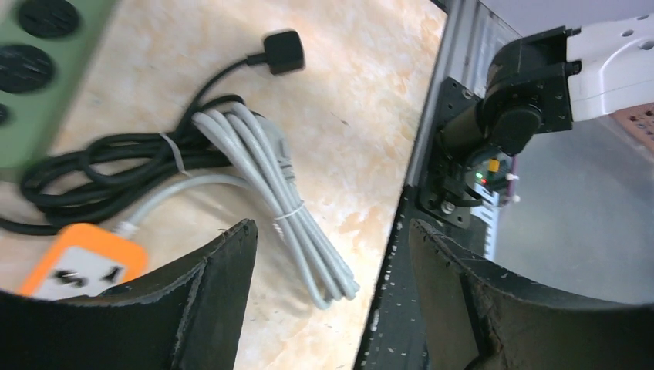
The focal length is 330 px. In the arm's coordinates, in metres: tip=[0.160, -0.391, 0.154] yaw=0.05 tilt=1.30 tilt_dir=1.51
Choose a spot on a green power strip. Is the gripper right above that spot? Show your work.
Green power strip: pixel (51, 28)
Where the gripper would land: (269, 273)
Gap right in the image ~ -0.172 m
Gap up in the image ~ 0.145 m
Image right, in the arm's axes = (cos(yaw), sin(yaw)) = (cos(0.05), sin(0.05)) = (0.999, 0.050)
Image up, in the arm's axes = (-sin(yaw), cos(yaw)) = (-0.050, 0.999)
Move = gap right * image right + gap up * image up = -0.172 * (0.999, 0.050) + 0.145 * (-0.050, 0.999) = (-0.179, 0.136) m
Target = tip + move = (0.160, -0.391) + (-0.179, 0.136) = (-0.019, -0.255) m
Distance to move = sqrt((-0.179)**2 + 0.136**2) = 0.225 m
Lined up (within 0.02 m)? 0.225 >= 0.02, so no
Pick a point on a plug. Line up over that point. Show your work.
Plug: pixel (282, 55)
Where the gripper would land: (269, 273)
Gap right in the image ~ -0.012 m (measured parallel to the ground, though from here the point appears right of the landing spot)
Gap up in the image ~ 0.187 m
Image right, in the arm's axes = (cos(yaw), sin(yaw)) = (cos(0.05), sin(0.05)) = (0.999, 0.050)
Image up, in the arm's axes = (-sin(yaw), cos(yaw)) = (-0.050, 0.999)
Move = gap right * image right + gap up * image up = -0.012 * (0.999, 0.050) + 0.187 * (-0.050, 0.999) = (-0.021, 0.186) m
Target = tip + move = (0.160, -0.391) + (-0.021, 0.186) = (0.139, -0.205) m
Distance to move = sqrt((-0.021)**2 + 0.186**2) = 0.187 m
Already lined up (within 0.02 m)? 0.187 >= 0.02, so no
